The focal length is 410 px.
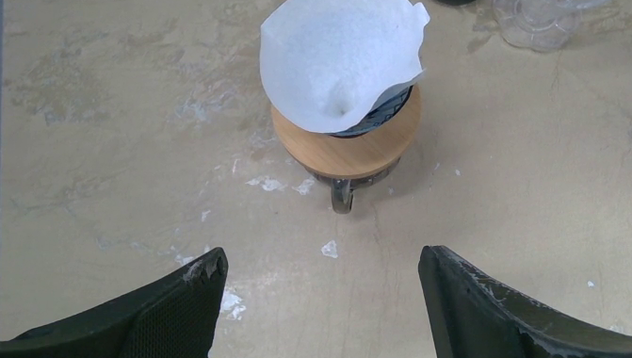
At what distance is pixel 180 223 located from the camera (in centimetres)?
42.6

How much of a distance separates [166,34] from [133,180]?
0.176 m

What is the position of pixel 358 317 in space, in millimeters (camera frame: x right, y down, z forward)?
(41, 131, 381)

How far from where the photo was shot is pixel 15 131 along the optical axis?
0.477 meters

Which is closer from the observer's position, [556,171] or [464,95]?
[556,171]

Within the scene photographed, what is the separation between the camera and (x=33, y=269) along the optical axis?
432 mm

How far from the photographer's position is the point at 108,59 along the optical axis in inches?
19.21

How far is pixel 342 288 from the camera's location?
0.389 m

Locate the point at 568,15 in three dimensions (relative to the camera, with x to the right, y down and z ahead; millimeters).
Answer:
(276, -179, 419)

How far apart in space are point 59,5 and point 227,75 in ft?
0.769

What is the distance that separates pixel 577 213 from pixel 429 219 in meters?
0.148

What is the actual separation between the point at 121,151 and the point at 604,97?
1.717 feet

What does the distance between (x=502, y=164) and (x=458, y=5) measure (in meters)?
0.195

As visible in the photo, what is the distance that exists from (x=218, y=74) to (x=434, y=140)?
9.85 inches

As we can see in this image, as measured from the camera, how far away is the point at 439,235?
39.1cm

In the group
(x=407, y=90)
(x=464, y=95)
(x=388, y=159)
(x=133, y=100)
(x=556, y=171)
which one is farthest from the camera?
(x=133, y=100)

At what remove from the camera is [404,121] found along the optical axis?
1.024 ft

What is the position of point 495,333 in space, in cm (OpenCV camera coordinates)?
(4.1, 3.5, 8.9)

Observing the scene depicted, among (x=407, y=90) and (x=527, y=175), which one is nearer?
(x=407, y=90)

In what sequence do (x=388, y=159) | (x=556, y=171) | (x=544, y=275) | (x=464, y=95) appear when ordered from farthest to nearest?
1. (x=464, y=95)
2. (x=556, y=171)
3. (x=544, y=275)
4. (x=388, y=159)

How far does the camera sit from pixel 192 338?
120 millimetres

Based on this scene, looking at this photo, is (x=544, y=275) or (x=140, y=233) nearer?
(x=544, y=275)

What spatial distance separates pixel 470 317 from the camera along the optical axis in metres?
0.108
